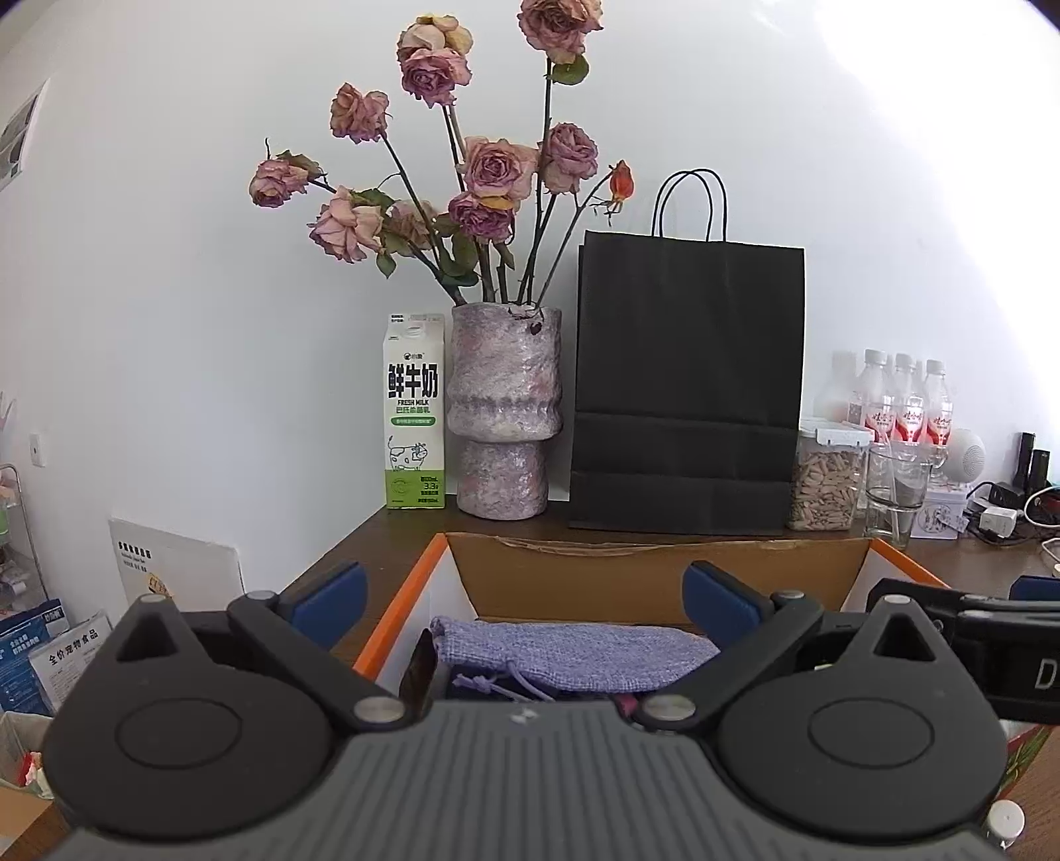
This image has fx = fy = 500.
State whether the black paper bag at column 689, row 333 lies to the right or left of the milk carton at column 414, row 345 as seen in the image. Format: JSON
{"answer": "right"}

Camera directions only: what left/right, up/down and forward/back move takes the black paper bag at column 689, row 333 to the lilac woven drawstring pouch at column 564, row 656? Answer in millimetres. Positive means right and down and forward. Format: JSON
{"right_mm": -158, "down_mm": 203, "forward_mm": -309}

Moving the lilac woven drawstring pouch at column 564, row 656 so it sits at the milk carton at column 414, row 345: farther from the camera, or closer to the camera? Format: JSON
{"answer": "farther"}

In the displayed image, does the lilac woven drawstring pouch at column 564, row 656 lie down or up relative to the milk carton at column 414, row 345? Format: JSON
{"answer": "down"}

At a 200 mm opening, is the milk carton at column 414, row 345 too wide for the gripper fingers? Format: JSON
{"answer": false}

